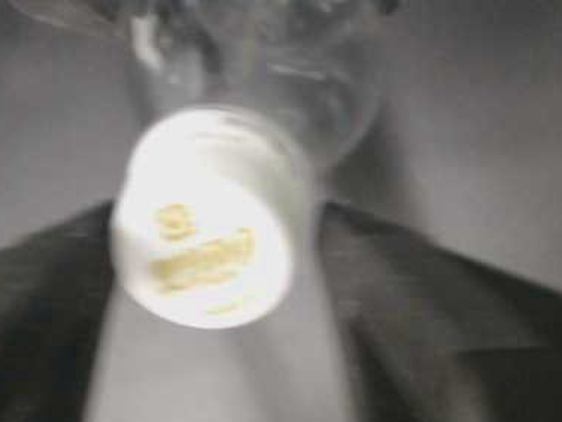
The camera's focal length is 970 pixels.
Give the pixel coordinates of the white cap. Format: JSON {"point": [206, 215]}
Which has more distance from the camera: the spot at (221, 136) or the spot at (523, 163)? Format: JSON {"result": "spot at (523, 163)"}
